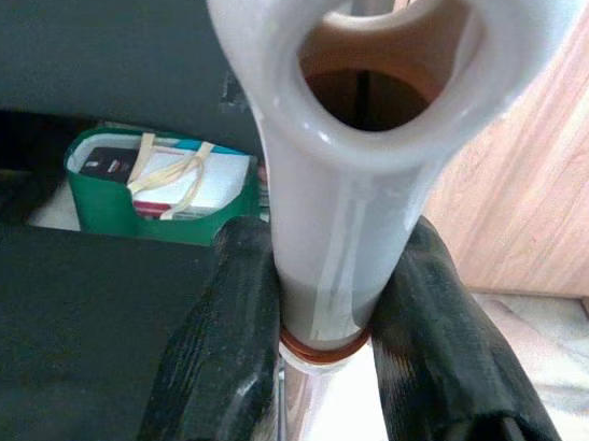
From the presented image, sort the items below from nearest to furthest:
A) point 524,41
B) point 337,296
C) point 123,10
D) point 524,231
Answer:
point 524,41
point 337,296
point 123,10
point 524,231

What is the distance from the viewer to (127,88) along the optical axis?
0.355 m

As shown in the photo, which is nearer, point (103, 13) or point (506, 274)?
point (103, 13)

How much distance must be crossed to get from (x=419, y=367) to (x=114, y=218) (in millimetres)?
825

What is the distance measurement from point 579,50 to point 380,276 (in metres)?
0.623

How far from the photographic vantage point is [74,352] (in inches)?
16.18

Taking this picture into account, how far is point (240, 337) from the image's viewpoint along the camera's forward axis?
6.2cm

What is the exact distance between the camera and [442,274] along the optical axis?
0.070 metres

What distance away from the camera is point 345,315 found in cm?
7.7

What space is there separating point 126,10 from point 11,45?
103 millimetres

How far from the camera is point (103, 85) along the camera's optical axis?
35.6 cm

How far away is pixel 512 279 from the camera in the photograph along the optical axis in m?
0.873

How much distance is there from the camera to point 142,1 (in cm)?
32.6

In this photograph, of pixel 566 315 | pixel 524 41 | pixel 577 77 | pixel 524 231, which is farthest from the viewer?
pixel 566 315

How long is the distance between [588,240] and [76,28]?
848 millimetres

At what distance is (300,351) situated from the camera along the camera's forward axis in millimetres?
90

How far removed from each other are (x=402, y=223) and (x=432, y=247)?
1.9 centimetres

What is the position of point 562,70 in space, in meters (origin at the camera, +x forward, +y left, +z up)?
(0.563, -0.344, 0.193)

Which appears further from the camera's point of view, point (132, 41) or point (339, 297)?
point (132, 41)

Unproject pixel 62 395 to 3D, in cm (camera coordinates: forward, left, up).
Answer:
(38.1, 20.1, -15.2)

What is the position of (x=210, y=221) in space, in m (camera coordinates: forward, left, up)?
(0.759, 0.145, -0.001)

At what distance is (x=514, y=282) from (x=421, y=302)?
924mm

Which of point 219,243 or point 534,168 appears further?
point 534,168
